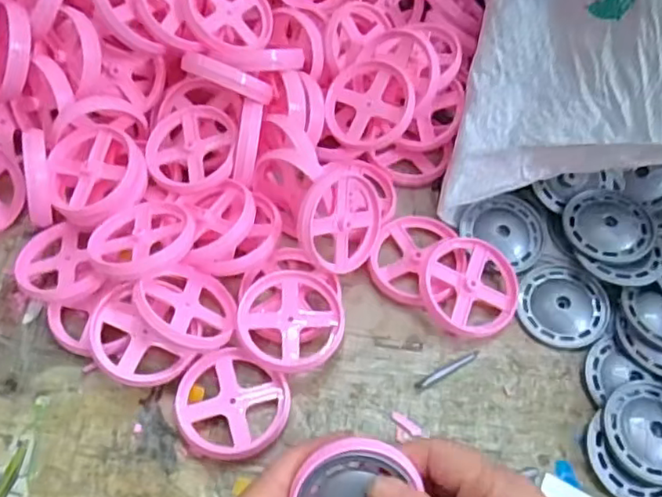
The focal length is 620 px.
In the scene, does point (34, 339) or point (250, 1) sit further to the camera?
point (250, 1)

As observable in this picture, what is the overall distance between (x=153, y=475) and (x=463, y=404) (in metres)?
0.184

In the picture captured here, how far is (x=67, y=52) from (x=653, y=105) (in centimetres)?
39.3

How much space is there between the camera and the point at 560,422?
0.370 meters

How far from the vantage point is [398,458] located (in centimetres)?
29.9

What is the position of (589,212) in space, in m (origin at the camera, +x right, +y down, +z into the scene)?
(0.175, -0.025, 0.424)

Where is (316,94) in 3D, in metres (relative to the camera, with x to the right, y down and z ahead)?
(-0.010, -0.108, 0.438)

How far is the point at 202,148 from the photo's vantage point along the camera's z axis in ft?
1.387

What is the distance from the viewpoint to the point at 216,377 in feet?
1.232

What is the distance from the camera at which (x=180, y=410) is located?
1.176 feet

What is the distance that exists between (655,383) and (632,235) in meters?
0.098

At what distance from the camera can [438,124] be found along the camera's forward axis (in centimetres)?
46.7

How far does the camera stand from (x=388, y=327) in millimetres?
403

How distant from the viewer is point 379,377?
384 millimetres

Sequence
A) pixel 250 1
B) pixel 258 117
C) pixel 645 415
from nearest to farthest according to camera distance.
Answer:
pixel 645 415 → pixel 258 117 → pixel 250 1

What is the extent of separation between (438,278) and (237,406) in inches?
5.85

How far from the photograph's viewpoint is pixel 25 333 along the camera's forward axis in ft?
1.295

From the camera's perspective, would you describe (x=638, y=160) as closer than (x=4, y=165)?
Yes

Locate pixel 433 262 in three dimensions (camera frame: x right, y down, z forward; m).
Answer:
(0.066, 0.009, 0.402)

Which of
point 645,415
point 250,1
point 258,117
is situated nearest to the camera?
point 645,415

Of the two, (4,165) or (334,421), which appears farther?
(4,165)

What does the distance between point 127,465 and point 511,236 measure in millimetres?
287

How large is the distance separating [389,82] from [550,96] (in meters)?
0.110
